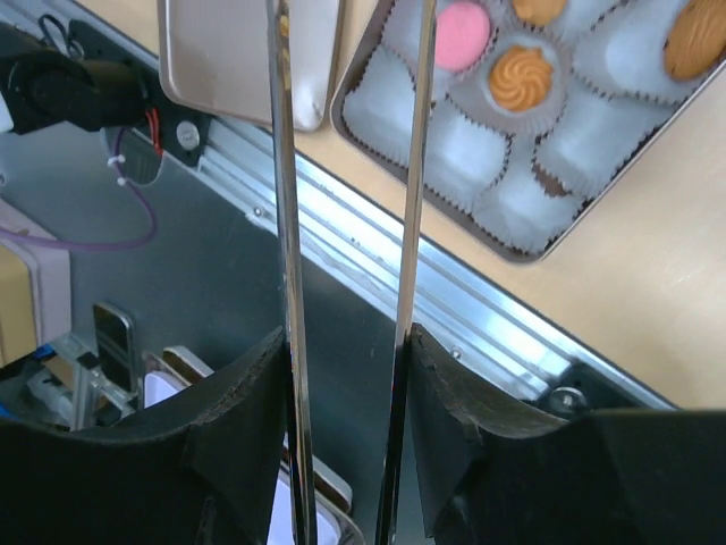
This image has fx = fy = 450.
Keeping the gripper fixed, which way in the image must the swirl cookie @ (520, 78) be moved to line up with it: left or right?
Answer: Left.
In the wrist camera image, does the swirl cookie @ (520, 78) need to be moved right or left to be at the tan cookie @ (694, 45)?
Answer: Right.
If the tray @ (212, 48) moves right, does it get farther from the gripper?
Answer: Nope.
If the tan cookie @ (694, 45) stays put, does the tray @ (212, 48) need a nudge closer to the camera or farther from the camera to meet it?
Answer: Closer.
